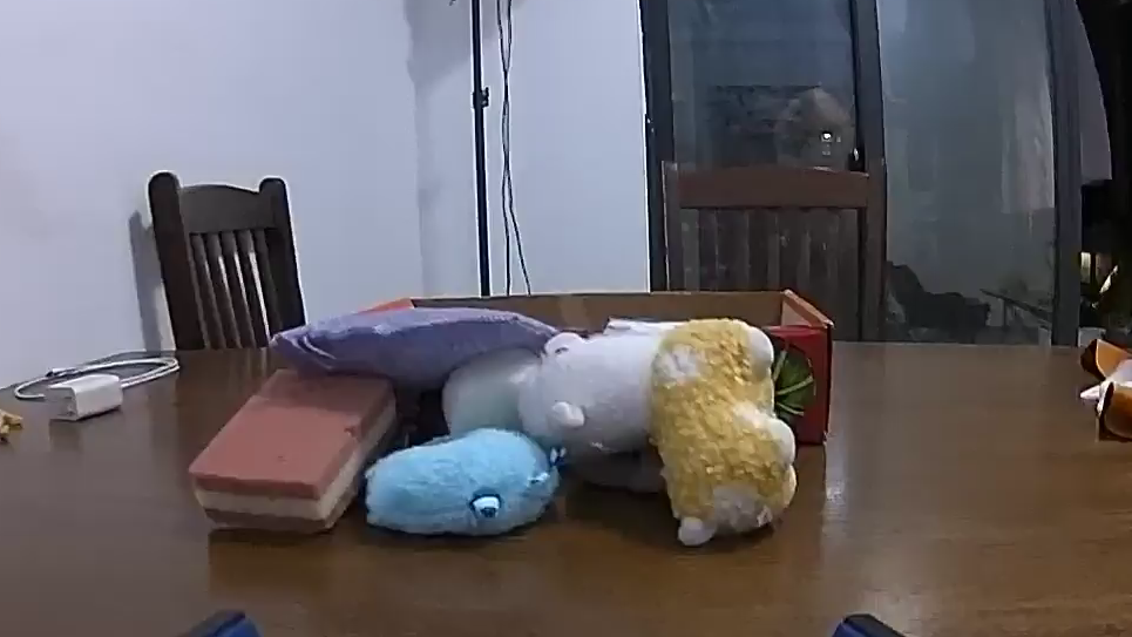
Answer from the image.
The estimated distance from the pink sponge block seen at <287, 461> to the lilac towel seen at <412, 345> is 8.4 cm.
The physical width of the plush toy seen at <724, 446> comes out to 5.2 cm.
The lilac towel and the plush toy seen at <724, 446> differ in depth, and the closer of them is the plush toy.
